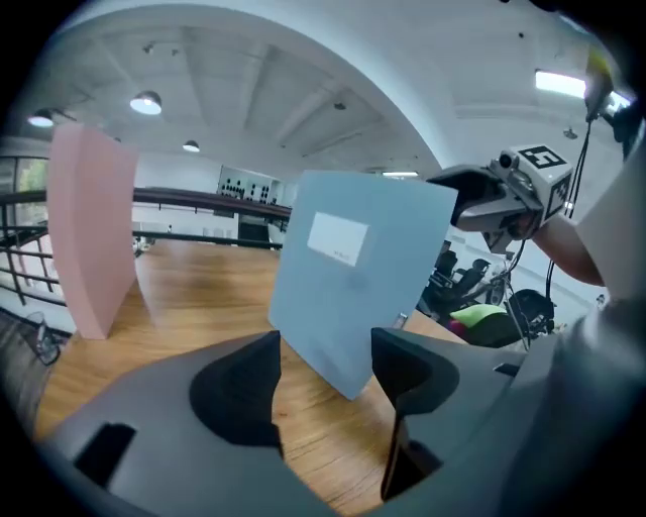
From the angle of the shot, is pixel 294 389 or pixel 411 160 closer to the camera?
pixel 294 389

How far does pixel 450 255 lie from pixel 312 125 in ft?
17.926

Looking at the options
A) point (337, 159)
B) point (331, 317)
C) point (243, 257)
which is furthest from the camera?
point (337, 159)

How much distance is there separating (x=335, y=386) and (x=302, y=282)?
7.30 inches

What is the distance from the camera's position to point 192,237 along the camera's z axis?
67.5cm

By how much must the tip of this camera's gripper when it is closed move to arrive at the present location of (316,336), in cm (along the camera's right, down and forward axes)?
(-2.1, 7.7, 12.4)

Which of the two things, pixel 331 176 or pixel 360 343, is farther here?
pixel 331 176

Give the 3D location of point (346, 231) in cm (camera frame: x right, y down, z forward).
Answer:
(3.1, -3.6, 20.9)

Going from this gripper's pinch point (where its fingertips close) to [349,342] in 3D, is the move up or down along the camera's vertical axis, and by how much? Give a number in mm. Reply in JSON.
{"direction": "down", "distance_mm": 68}

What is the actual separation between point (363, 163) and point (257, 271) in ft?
19.270

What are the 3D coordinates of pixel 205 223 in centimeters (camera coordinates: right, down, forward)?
(-463.4, -132.0, 500.5)

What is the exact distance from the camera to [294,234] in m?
0.275

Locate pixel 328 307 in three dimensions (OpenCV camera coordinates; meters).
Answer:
(0.006, 0.075, 0.223)

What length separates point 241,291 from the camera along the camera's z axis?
0.396 metres

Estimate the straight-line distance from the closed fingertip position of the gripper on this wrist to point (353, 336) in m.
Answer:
0.107

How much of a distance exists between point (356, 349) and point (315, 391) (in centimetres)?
10.6

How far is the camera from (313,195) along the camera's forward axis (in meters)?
0.249

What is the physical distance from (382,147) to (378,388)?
16.524 feet

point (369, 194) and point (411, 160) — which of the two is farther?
point (411, 160)

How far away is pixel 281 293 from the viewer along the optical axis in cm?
29.2

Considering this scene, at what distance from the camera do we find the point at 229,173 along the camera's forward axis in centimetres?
576.0

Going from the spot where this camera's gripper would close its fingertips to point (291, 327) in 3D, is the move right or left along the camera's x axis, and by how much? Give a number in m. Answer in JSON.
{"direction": "left", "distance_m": 0.071}

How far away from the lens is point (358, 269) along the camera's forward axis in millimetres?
196

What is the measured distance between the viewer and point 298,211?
0.888 feet

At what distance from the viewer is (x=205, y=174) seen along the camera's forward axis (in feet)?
15.226

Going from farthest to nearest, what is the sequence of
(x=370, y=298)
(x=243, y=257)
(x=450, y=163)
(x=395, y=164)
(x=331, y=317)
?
(x=395, y=164), (x=450, y=163), (x=243, y=257), (x=331, y=317), (x=370, y=298)

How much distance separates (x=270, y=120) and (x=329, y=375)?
18.913ft
